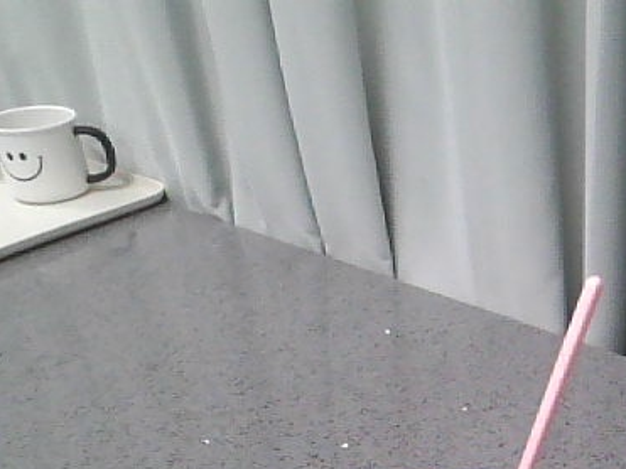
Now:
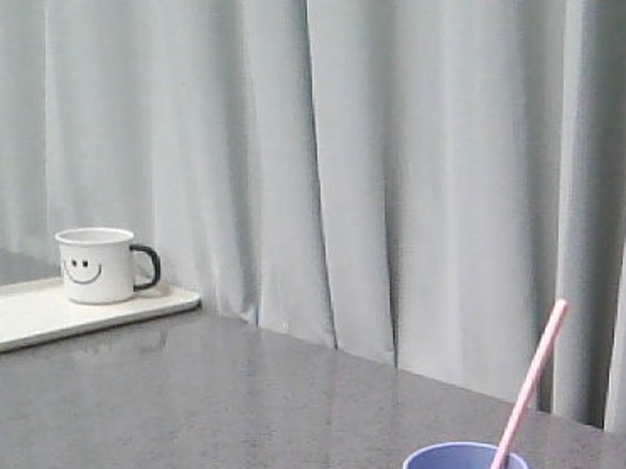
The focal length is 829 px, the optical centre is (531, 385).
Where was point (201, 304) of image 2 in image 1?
[166, 196]
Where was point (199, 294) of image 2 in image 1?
[163, 184]
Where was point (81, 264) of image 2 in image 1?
[18, 157]
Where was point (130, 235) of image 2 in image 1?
[73, 114]
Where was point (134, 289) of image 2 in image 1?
[87, 181]
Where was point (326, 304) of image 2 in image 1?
[307, 201]
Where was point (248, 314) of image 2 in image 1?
[221, 209]
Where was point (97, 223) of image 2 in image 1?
[34, 98]
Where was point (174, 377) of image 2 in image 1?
[132, 308]
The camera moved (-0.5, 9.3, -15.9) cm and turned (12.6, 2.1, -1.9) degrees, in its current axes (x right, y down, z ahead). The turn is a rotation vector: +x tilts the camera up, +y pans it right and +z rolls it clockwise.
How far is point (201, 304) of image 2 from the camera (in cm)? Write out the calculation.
In image 1: (166, 196)
Lens distortion: small
With the camera's turn undone = (166, 196) rotated by (-12.6, -2.1, 1.9) degrees = (143, 368)
Shift in y = 368 - 304 = 64 px
Pixels from centre = 368 - 385 = -17 px
Depth = (focal length * move down - pixels from centre * move ahead) / shift = (829 * 9.3 - (-17) * (-15.9)) / 64 = (7709.7 - 270.3) / 64 = 7439.4 / 64 = 116.2 cm
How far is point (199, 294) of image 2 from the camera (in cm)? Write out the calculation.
In image 1: (163, 184)
Lens distortion: small
With the camera's turn undone = (163, 184) rotated by (-12.6, -2.1, 1.9) degrees = (141, 356)
Shift in y = 356 - 294 = 62 px
Pixels from centre = 356 - 385 = -29 px
Depth = (focal length * move down - pixels from centre * move ahead) / shift = (829 * 9.3 - (-29) * (-15.9)) / 62 = (7709.7 - 461.1) / 62 = 7248.6 / 62 = 116.9 cm
